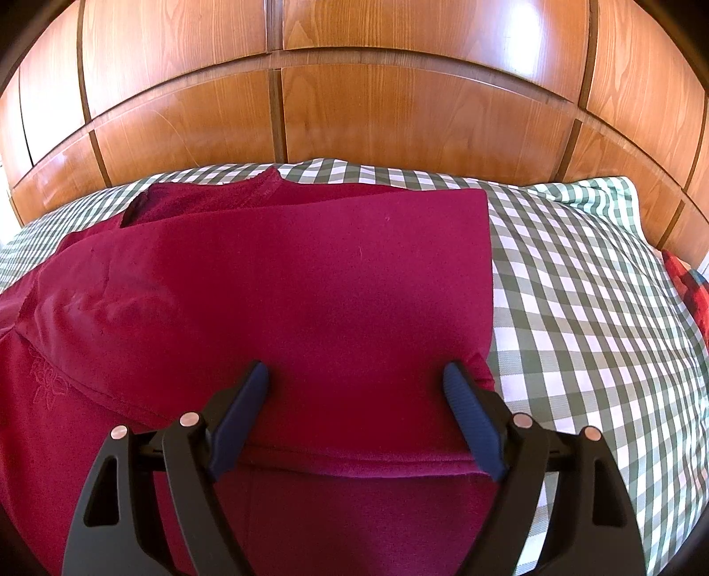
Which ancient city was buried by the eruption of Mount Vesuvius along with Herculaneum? Pompeii was buried by the eruption of Mount Vesuvius.
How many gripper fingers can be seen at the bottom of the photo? Two gripper fingers can be seen.
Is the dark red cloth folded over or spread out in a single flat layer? The dark red cloth is folded over on itself.
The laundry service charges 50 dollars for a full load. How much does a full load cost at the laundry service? 50 dollars
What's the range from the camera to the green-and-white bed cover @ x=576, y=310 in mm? Around 155 mm.
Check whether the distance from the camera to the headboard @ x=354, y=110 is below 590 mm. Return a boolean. true
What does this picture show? A robot gripper is at a piece of dark red cloth lying on a checked cover, with a curved wooden panel behind it.
